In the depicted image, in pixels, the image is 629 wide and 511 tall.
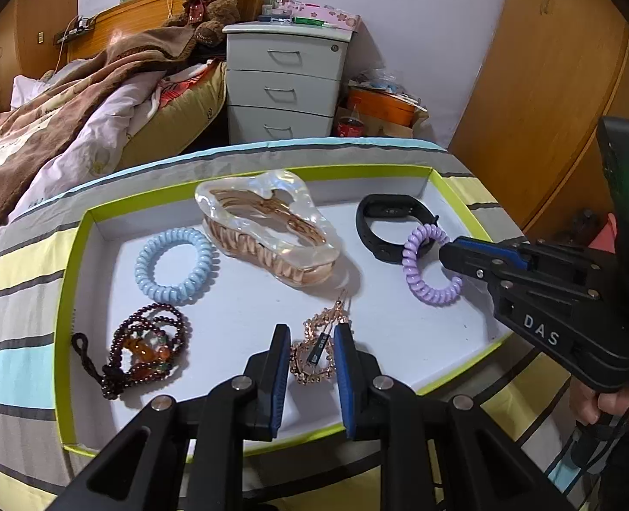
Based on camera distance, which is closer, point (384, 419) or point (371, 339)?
point (384, 419)

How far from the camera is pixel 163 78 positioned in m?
0.581

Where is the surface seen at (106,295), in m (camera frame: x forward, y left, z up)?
(0.129, 0.132, -0.025)

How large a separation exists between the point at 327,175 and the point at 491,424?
17.5cm

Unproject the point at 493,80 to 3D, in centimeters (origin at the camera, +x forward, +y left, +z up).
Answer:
(73.0, -74.1, 73.2)

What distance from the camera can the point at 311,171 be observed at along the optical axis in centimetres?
17.9

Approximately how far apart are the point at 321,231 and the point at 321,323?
4.9 cm

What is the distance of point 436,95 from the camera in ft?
3.380

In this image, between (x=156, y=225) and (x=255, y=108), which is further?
(x=255, y=108)

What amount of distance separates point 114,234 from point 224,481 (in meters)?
0.178

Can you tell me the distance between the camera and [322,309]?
149mm

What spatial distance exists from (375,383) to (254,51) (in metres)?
0.911

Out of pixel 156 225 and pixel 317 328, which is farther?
pixel 156 225

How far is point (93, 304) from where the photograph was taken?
0.394ft

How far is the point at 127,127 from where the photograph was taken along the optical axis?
0.444 m

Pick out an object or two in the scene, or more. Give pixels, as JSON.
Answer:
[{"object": "gold chain bracelet", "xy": [315, 355]}]

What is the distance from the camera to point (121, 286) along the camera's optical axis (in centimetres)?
13.5

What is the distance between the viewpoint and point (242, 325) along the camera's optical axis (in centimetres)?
13.6
